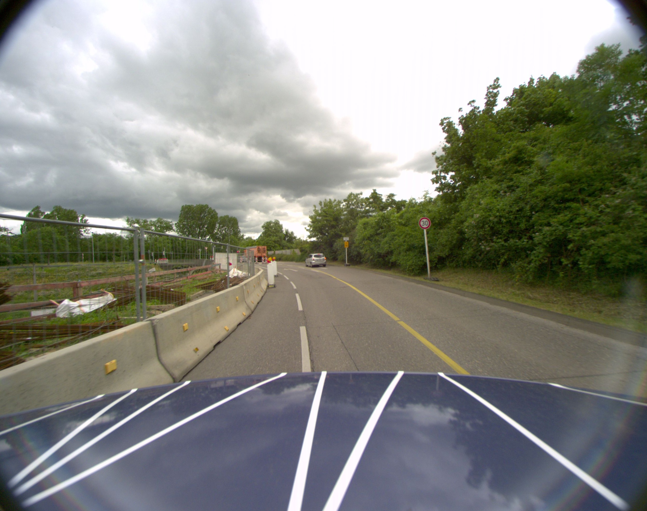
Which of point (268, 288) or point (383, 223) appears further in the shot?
point (383, 223)

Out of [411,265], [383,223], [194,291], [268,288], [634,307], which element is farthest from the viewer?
[383,223]

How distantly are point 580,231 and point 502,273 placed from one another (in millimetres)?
3603

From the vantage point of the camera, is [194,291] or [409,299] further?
[194,291]

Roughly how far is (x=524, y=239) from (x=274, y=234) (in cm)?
7244

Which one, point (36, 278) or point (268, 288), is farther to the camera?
point (36, 278)

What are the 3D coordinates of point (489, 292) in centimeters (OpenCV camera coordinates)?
(592, 124, 818)

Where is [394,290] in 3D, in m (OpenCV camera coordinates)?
(2.94, 1.37, 9.62)

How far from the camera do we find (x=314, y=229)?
33.1m

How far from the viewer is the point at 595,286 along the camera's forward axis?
5.89 m

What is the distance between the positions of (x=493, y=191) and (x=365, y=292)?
6.10m

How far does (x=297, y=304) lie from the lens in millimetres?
7914

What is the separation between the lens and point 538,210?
6.70 meters

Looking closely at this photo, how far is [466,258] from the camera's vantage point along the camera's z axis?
33.5 ft

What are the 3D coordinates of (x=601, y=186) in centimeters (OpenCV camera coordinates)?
(716, -185, 588)

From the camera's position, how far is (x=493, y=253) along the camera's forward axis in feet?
25.8

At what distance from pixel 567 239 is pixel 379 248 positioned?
1283 centimetres

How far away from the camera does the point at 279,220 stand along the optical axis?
7929cm

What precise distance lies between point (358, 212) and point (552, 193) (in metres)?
24.2

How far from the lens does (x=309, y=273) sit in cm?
1973

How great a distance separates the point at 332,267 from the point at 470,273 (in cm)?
1690

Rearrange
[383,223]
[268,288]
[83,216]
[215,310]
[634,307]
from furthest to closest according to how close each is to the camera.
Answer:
[83,216]
[383,223]
[268,288]
[634,307]
[215,310]

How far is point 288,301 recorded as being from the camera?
27.7 feet
